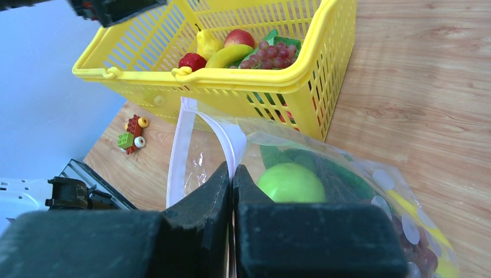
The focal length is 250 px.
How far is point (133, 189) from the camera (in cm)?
58.4
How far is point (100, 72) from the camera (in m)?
0.37
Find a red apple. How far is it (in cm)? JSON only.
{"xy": [239, 37], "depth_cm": 55.6}
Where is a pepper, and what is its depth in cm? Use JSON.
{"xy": [193, 61], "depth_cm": 56.9}
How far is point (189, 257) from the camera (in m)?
0.05
